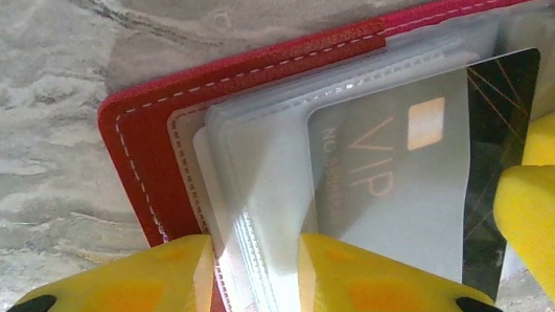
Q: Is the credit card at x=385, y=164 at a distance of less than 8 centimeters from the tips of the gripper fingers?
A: yes
